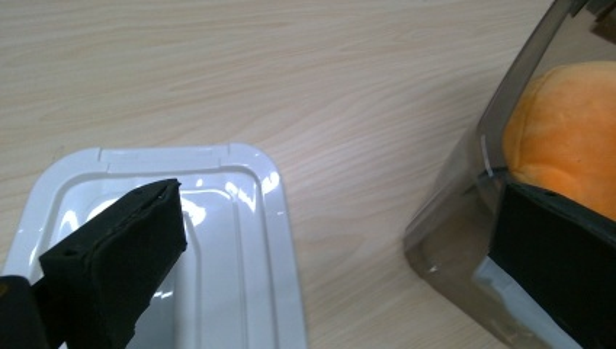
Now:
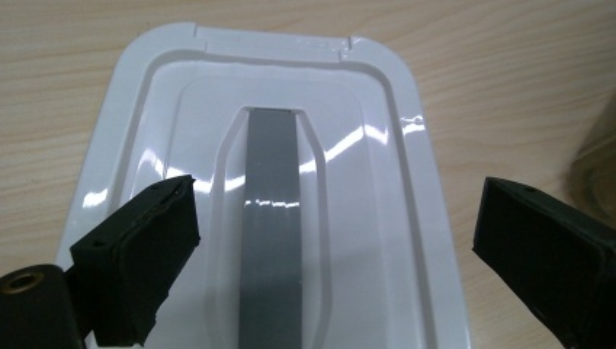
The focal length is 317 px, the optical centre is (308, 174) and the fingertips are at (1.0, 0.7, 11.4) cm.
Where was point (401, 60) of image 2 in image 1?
[269, 158]
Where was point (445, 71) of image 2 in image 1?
[314, 159]
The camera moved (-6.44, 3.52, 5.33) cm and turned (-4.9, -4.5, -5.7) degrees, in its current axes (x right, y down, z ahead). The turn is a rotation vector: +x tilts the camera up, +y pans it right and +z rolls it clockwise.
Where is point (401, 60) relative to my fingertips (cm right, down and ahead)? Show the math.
In image 1: (269, 158)
Lens distortion: small
Without the rotation = (269, 158) rotated by (4.9, 4.5, 5.7) degrees = (297, 128)
Disparity in x = 297 - 401 = -104 px
Pixels from centre = 297 - 308 = -11 px
Depth = (focal length * move right - pixels from centre * move ahead) / disparity = (317 * (-6.44) - (-11) * 5.33) / (-104) = (-2041.48 - (-58.63)) / (-104) = -1982.85 / (-104) = 19.1 cm
Right of the camera = (x - centre x) * depth / focal length = (401 - 308) * 19.1 / 317 = 5.6 cm
Down from the camera = (y - centre y) * depth / focal length = (60 - 174) * 19.1 / 317 = -6.9 cm
Offset = (right, down, depth) - fingertips = (5.6, -6.9, 19.1) - (1.0, 0.7, 11.4) = (4.6, -7.6, 7.7) cm
Would closing now pinch that exact spot? no
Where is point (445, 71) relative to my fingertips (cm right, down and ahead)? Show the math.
In image 1: (314, 159)
Lens distortion: small
Without the rotation = (314, 159) rotated by (4.9, 4.5, 5.7) degrees = (342, 133)
Disparity in x = 342 - 445 = -103 px
Pixels from centre = 342 - 308 = 34 px
Depth = (focal length * move right - pixels from centre * move ahead) / disparity = (317 * (-6.44) - 34 * 5.33) / (-103) = (-2041.48 - 181.22) / (-103) = -2222.7 / (-103) = 21.6 cm
Right of the camera = (x - centre x) * depth / focal length = (445 - 308) * 21.6 / 317 = 9.3 cm
Down from the camera = (y - centre y) * depth / focal length = (71 - 174) * 21.6 / 317 = -7.0 cm
Offset = (right, down, depth) - fingertips = (9.3, -7.0, 21.6) - (1.0, 0.7, 11.4) = (8.3, -7.7, 10.2) cm
Would closing now pinch that exact spot? no
